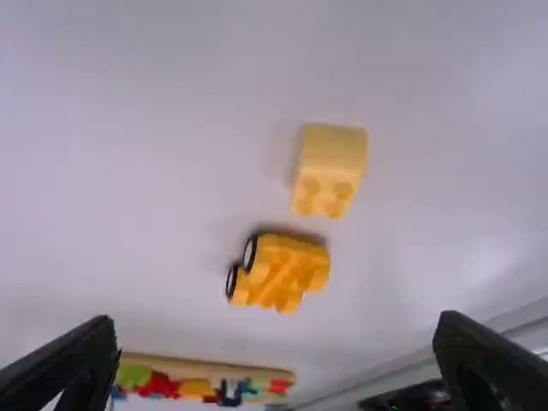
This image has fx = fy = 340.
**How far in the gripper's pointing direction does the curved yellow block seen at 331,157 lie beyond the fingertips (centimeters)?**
9.3

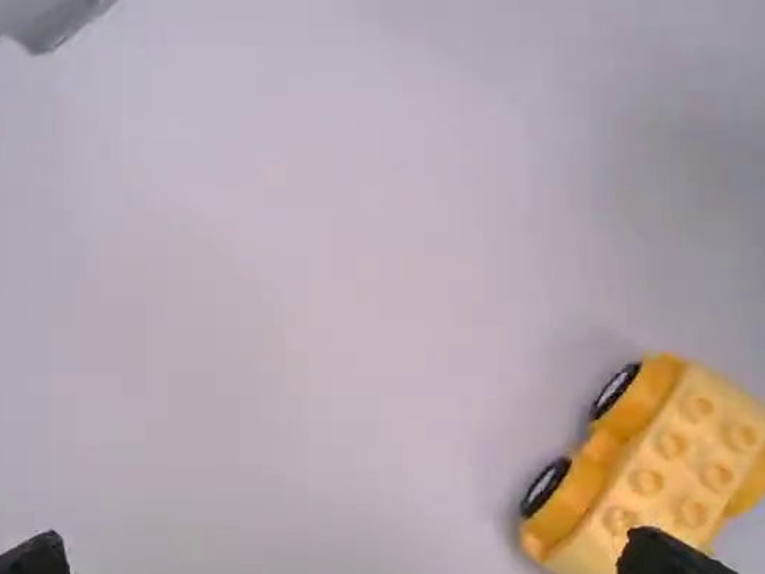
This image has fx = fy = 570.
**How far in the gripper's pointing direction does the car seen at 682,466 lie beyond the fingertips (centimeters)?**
8.1

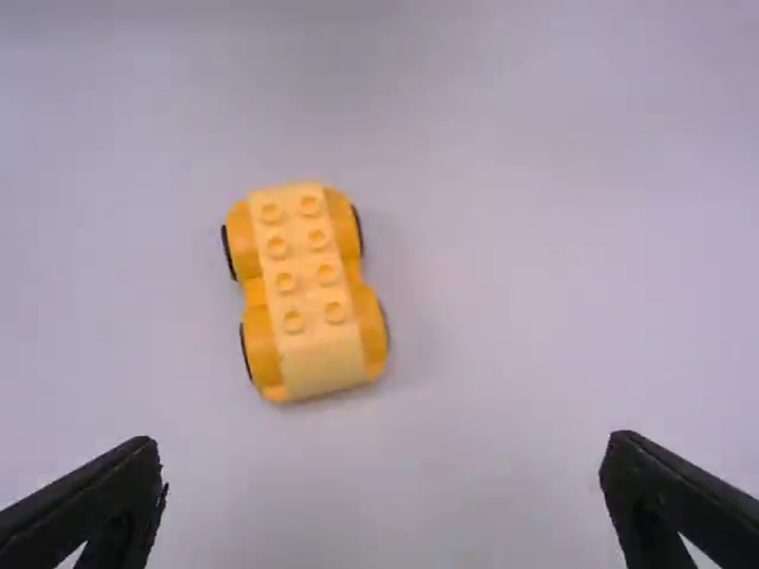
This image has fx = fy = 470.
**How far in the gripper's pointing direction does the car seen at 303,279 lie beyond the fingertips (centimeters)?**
9.5

